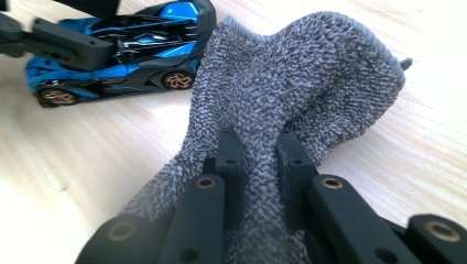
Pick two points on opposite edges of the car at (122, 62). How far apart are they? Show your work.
Real size: about 5.5 cm
Opposite edges: (116, 16), (127, 94)
Size in the image = sqrt((127 - 116)^2 + (94 - 16)^2) = 79 px
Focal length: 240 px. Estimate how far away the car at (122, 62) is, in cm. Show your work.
Depth = focal length * real size / size in the image = 240 * 5.5 / 79 = 16.7 cm
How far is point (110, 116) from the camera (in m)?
0.176
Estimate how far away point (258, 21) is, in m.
0.201
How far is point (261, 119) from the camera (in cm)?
8.9
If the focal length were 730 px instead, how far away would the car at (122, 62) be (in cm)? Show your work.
Depth = focal length * real size / size in the image = 730 * 5.5 / 79 = 50.8 cm
